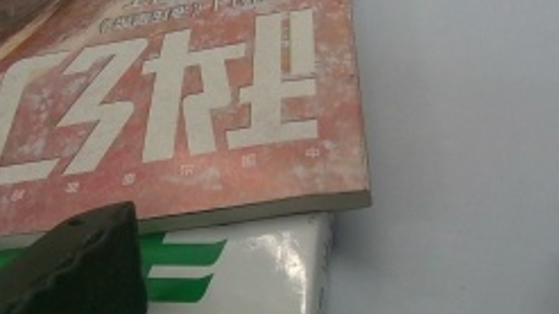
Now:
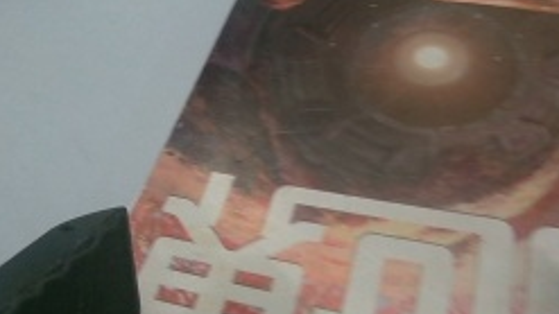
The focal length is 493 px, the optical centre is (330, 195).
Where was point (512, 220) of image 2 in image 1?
out of view
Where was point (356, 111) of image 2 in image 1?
out of view
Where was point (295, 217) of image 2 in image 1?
out of view
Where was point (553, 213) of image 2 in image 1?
[30, 48]
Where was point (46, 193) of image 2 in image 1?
out of view
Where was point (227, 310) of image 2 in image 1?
out of view
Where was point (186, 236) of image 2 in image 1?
out of view
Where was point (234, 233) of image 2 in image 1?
out of view
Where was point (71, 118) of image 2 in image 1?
out of view
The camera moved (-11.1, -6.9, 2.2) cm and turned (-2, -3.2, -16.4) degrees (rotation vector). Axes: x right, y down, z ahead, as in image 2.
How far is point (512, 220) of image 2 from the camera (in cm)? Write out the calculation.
Same point in image 1: out of view, so can't triangulate
Depth ≈ 11.4 cm
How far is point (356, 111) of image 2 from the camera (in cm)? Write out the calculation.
Same point in image 1: out of view, so can't triangulate
Depth ≈ 13.3 cm
